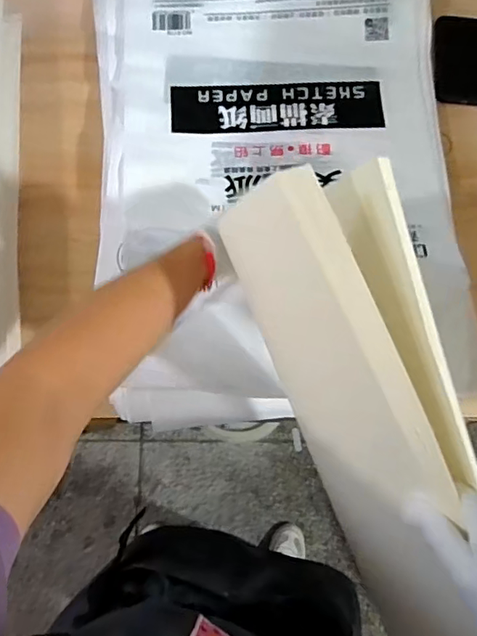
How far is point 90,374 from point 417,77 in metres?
0.603

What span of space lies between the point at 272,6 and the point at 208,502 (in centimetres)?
110.3

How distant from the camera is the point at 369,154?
669mm

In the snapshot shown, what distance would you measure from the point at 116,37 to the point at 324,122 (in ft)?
1.012

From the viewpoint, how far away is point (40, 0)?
0.787 meters

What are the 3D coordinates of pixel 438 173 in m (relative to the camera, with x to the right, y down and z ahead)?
(0.255, -0.183, 0.659)

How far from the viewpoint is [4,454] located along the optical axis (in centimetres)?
32.3

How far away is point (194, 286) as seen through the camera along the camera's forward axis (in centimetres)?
46.5

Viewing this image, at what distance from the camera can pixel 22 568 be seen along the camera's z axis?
49.89 inches

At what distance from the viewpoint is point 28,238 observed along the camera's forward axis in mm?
632

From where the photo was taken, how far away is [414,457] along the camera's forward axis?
346 mm

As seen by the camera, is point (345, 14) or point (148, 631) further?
point (345, 14)

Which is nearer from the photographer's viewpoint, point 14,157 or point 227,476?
point 14,157

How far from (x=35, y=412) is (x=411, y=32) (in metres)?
0.698

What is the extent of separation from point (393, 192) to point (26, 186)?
501 millimetres

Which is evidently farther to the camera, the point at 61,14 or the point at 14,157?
the point at 61,14

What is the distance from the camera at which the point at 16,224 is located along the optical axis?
62.3 cm

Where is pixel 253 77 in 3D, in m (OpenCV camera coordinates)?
(0.020, -0.328, 0.708)

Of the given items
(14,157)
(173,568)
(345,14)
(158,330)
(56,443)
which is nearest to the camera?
(56,443)

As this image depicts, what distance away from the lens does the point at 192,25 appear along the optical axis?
2.345ft

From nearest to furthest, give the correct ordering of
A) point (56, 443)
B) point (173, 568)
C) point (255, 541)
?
point (56, 443), point (173, 568), point (255, 541)

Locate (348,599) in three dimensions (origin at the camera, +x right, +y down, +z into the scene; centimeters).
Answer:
(14.3, 36.6, 65.1)

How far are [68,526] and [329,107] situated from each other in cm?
116.7
